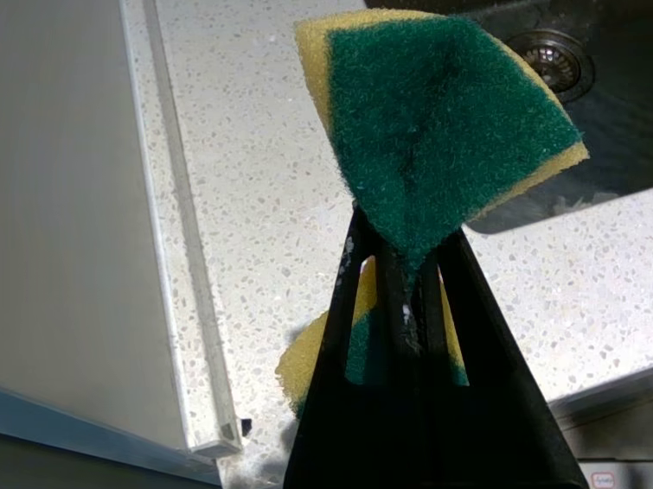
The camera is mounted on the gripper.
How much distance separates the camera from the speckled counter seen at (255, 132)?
13.4 inches
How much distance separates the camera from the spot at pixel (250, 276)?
11.9 inches
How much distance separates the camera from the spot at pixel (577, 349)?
11.1 inches
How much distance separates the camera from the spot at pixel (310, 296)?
11.6 inches
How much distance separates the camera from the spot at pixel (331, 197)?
12.5 inches
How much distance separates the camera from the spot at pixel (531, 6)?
28.6 inches
